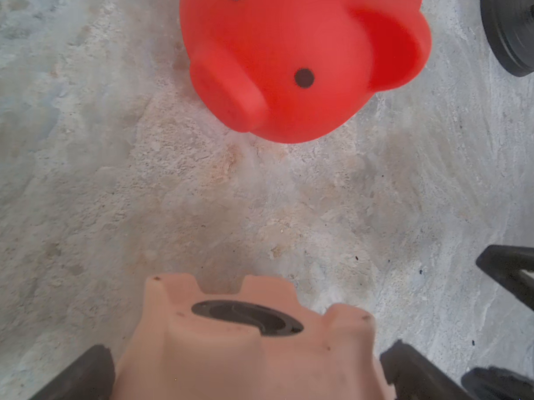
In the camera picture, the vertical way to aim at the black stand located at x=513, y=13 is up.
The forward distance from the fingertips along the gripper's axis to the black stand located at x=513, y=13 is 31.4 centimeters.
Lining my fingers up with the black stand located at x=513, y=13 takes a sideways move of 29.1 centimeters to the right.
